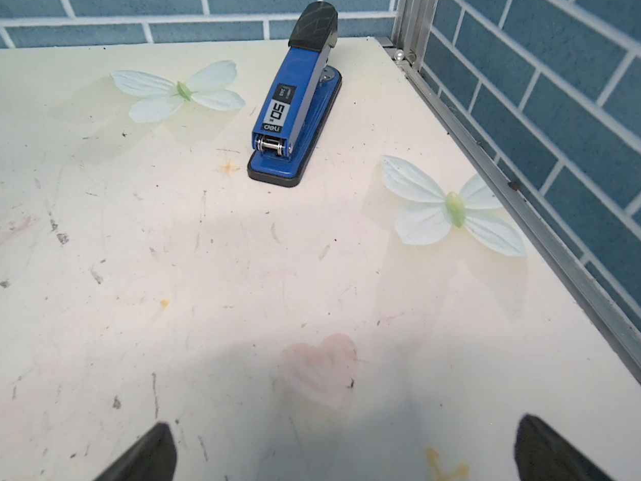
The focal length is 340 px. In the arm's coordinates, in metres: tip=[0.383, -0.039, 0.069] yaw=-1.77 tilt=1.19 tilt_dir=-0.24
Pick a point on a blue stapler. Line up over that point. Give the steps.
Blue stapler: pixel (294, 99)
Where the gripper would land: (325, 478)
Offset right in the image: about -0.026 m
Offset up in the image: about 0.196 m
Image right, in the arm's axes = (cos(yaw), sin(yaw)) = (cos(-1.77), sin(-1.77)) = (-0.198, -0.980)
Image up, in the arm's axes = (-sin(yaw), cos(yaw)) = (0.980, -0.198)
Move = offset right * image right + offset up * image up = -0.026 * (-0.198, -0.980) + 0.196 * (0.980, -0.198) = (0.197, -0.013) m
Goal = tip + move = (0.383, -0.039) + (0.197, -0.013) = (0.580, -0.052) m
Length of the move = sqrt(0.197^2 + (-0.013)^2) = 0.197 m
Lined up before the move (within 0.02 m)? 0.197 >= 0.02, so no
